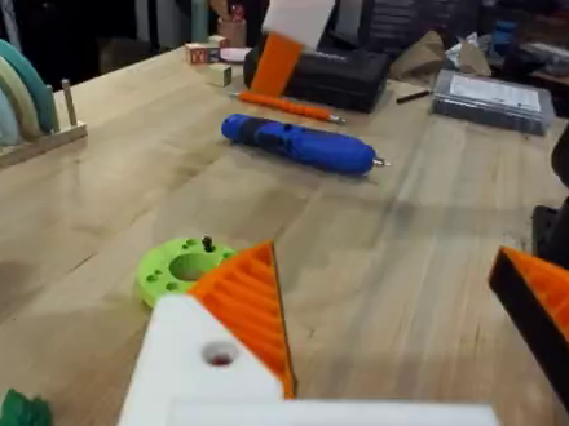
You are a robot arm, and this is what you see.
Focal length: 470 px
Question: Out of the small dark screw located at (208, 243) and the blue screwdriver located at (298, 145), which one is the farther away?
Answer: The blue screwdriver.

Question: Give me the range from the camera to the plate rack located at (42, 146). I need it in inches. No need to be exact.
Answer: About 22 inches.

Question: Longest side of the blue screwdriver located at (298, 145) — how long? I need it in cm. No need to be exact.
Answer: About 21 centimetres.

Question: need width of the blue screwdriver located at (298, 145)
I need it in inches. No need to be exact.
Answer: About 2 inches.

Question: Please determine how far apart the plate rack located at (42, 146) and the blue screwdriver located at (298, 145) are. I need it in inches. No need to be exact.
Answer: About 12 inches.

